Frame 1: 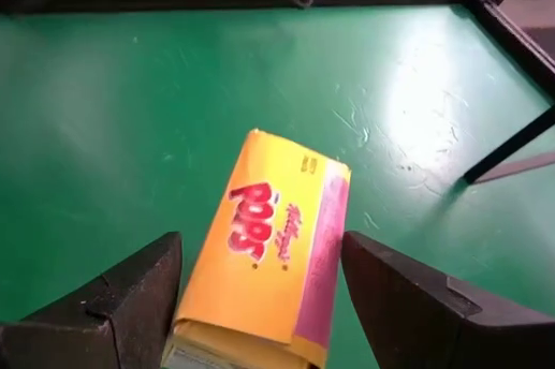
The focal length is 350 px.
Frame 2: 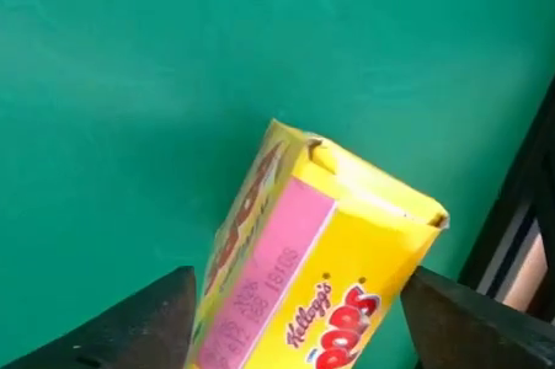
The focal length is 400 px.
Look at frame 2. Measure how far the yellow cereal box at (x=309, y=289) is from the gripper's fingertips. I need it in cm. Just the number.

0.6

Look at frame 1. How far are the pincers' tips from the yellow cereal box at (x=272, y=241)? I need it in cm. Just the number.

1.2

